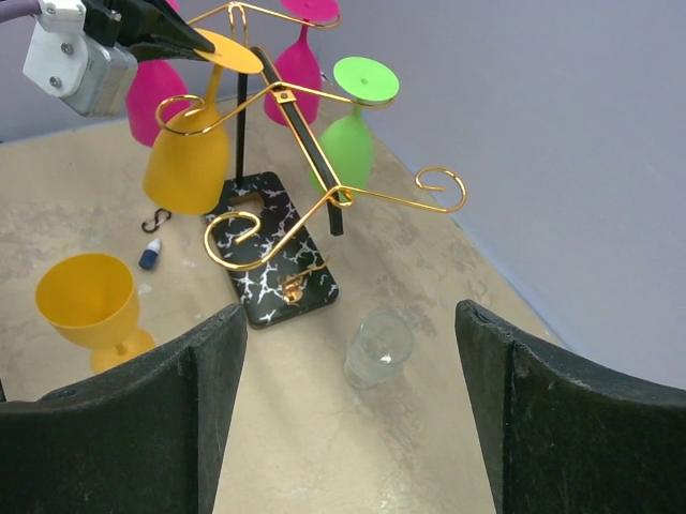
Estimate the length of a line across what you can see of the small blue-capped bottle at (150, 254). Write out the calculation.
Actual size ≈ 5.0 cm
Endpoints: (143, 269), (158, 239)
Size in pixels = √((158 - 143)² + (269 - 239)²) = 34 px
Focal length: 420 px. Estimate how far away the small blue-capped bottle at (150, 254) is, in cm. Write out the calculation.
Distance = focal length · actual size / size in pixels = 420 · 5.0 / 34 = 61.8 cm
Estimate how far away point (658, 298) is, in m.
0.566
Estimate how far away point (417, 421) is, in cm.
56.9
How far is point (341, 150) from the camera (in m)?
0.526
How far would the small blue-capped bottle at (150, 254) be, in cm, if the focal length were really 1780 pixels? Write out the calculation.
Distance = focal length · actual size / size in pixels = 1780 · 5.0 / 34 = 261.8 cm
